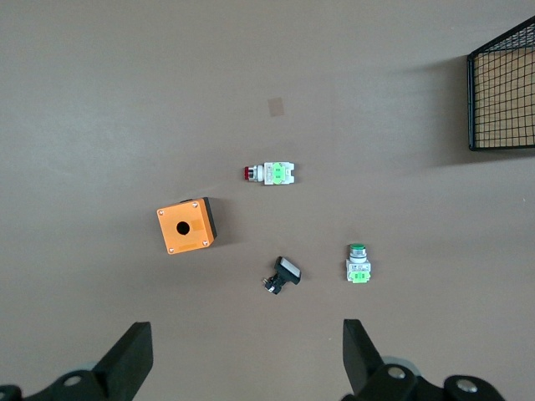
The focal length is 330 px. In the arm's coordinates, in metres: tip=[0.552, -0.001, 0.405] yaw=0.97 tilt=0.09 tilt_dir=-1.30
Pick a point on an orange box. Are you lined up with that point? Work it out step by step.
Orange box: pixel (186, 221)
Going straight down, the gripper lands at: (277, 203)
Offset right in the picture: about -0.142 m
Offset up in the picture: about -0.018 m
Picture right, in the arm's axes = (cos(yaw), sin(yaw)) = (cos(0.97), sin(0.97)) = (0.565, 0.825)
Picture up, in the arm's axes = (-sin(yaw), cos(yaw)) = (-0.825, 0.565)
Move = offset right * picture right + offset up * picture up = -0.142 * (0.565, 0.825) + (-0.018) * (-0.825, 0.565) = (-0.065, -0.127) m
Target = tip + move = (0.552, -0.001) + (-0.065, -0.127) = (0.487, -0.128) m
Distance to move = sqrt((-0.065)^2 + (-0.127)^2) = 0.143 m
Lined up (within 0.02 m)? 0.143 >= 0.02, so no
